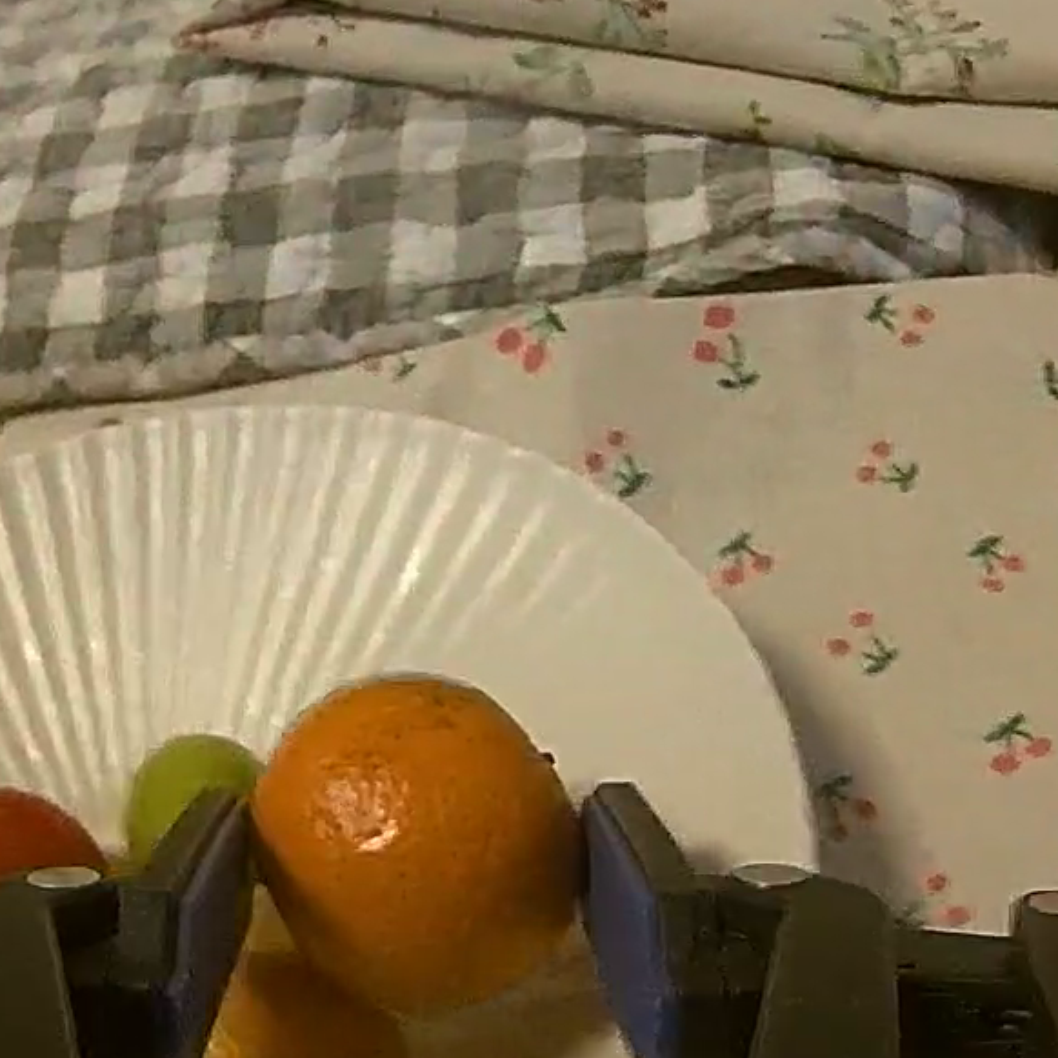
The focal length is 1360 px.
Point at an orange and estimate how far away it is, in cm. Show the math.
Location: (415, 837)
Endpoints: (283, 910), (554, 774)
Apparent size = √((554 - 283)² + (910 - 774)²) = 303 px
Real size ≈ 2.9 cm
Distance from the camera = focal length × real size / apparent size = 1360 × 2.9 / 303 = 13.0 cm
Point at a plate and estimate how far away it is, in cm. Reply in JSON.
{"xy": [124, 546], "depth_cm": 25.6}
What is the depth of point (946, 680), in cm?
21.8
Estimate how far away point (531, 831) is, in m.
0.12
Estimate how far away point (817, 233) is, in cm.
27.4
